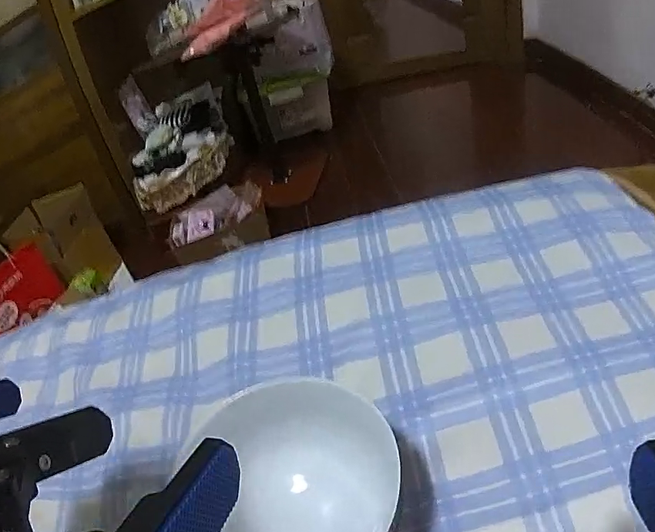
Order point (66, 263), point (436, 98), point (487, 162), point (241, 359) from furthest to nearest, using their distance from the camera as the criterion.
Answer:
point (436, 98) > point (487, 162) > point (66, 263) > point (241, 359)

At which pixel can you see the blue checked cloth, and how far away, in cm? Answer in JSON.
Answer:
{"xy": [515, 336], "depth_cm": 25.7}

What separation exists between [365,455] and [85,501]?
20.8cm

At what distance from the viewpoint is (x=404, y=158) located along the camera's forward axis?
4.456ft

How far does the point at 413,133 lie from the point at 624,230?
124.8 cm

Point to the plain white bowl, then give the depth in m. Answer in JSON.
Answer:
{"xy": [303, 494], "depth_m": 0.232}

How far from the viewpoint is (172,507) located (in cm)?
8.1

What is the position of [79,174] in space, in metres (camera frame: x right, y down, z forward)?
(-0.762, -0.283, 1.283)

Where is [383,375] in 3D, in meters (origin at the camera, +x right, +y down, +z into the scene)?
(0.031, 0.063, 0.268)

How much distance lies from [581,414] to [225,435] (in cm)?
18.3

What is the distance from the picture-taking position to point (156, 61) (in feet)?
3.461

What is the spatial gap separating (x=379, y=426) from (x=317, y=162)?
1256 mm

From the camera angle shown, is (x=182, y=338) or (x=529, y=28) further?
(x=529, y=28)

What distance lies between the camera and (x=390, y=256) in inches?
13.34

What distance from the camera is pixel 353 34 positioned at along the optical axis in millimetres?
1702

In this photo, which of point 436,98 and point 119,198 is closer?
point 119,198

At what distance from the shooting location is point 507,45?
1.767 m

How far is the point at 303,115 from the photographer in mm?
1504

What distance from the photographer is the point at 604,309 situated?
9.94 inches
